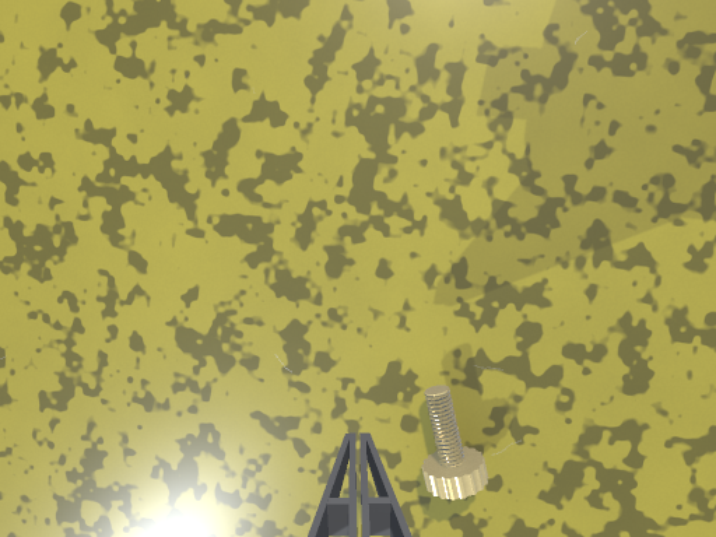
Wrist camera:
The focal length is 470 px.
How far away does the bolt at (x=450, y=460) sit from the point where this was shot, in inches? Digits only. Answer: 5.6
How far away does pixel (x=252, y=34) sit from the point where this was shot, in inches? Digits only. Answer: 5.9
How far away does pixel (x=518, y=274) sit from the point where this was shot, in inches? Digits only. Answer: 5.8
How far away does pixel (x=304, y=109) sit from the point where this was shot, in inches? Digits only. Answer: 5.9
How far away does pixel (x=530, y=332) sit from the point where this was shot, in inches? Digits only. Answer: 5.8
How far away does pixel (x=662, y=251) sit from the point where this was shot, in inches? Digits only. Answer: 5.6
